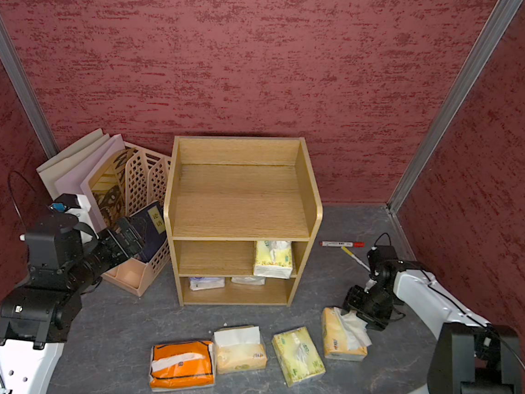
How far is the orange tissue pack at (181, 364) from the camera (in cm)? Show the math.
Actual size ≈ 15.6 cm
Opposite edges: (148, 366), (214, 363)
Apparent size = √((214 - 148)² + (366 - 363)²) = 66 px
Focal length ≈ 330 px
Distance from the camera = focal length × actual size / apparent size = 330 × 15.6 / 66 = 78.0 cm
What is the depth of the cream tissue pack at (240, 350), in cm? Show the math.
Actual size ≈ 11.0 cm
Opposite edges: (237, 327), (242, 372)
Apparent size = √((242 - 237)² + (372 - 327)²) = 45 px
Distance from the camera = focal length × actual size / apparent size = 330 × 11.0 / 45 = 80.7 cm
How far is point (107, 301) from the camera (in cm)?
98.4
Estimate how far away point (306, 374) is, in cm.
80.7
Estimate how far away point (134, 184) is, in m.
1.031
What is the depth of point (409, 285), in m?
0.610
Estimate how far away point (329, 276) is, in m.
1.043
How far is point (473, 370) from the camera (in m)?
0.451
